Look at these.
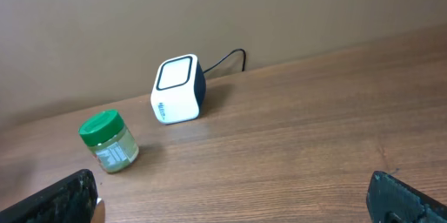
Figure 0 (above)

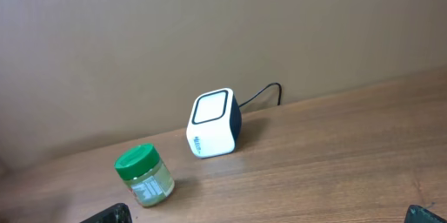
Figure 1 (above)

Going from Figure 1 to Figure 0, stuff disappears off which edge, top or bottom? top
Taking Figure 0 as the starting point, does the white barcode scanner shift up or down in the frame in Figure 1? down
